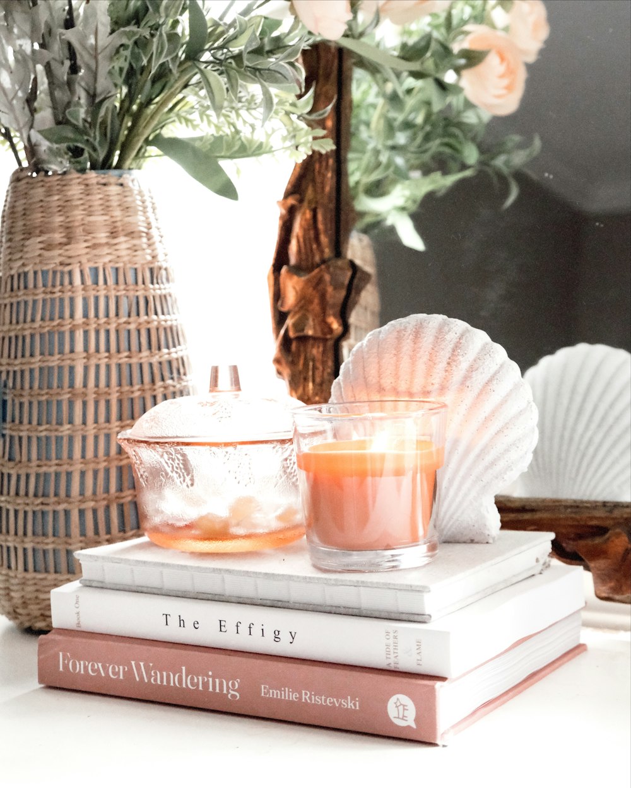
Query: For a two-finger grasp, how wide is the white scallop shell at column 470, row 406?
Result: 13.2 cm
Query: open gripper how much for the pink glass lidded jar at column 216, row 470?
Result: 11.1 cm
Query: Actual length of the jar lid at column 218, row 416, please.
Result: 10.5 cm
